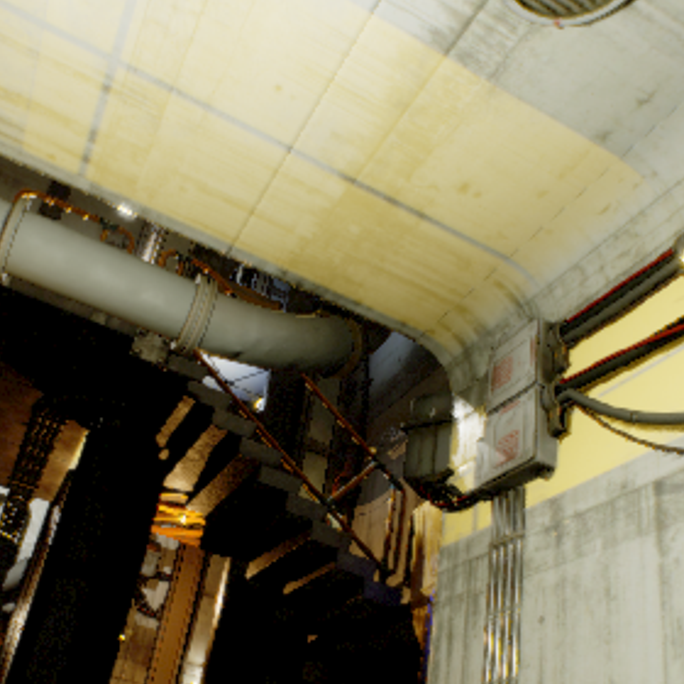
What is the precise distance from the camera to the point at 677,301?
15.5 ft

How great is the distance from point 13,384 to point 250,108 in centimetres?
672

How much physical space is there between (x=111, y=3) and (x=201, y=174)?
1.22m

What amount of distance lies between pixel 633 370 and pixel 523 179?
56.1 inches

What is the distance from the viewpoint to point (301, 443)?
39.9 feet

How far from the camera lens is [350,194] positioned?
560 centimetres

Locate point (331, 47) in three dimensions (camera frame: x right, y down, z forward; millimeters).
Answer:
(-93, -1607, 4776)

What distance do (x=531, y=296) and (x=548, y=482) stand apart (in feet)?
5.03

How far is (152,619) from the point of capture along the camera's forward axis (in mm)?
16046

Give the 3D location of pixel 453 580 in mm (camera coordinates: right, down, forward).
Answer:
(783, 1730, 5474)

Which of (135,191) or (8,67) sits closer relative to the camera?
(8,67)

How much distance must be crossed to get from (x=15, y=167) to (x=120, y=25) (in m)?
17.1

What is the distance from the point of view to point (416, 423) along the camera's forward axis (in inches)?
260

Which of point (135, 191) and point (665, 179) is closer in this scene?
point (665, 179)

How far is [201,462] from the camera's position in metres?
9.77

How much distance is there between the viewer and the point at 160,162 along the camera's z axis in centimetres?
558

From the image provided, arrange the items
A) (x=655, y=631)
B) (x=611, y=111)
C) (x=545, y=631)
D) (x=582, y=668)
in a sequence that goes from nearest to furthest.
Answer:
(x=655, y=631) < (x=582, y=668) < (x=545, y=631) < (x=611, y=111)

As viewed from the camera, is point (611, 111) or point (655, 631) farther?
point (611, 111)

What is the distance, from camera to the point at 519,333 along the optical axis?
5.74 meters

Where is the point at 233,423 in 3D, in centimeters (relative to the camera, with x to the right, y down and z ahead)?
(-131, 101, 911)

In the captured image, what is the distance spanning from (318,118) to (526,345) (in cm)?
204

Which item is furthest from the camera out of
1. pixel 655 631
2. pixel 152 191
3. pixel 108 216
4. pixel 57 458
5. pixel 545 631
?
pixel 108 216

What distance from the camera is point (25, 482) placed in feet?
42.0
